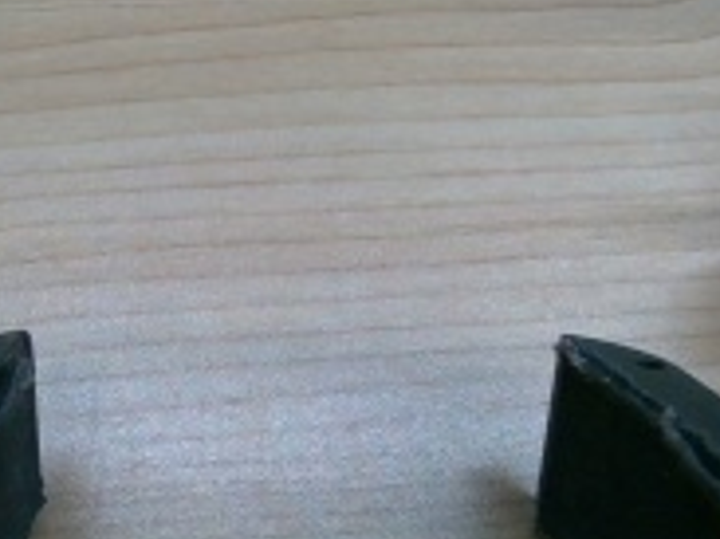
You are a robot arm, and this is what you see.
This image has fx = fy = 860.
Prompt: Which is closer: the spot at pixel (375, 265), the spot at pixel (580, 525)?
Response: The spot at pixel (580, 525).

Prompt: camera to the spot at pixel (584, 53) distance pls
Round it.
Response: 16 cm.

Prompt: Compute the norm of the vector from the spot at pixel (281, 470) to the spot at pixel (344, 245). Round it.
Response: 4 cm.

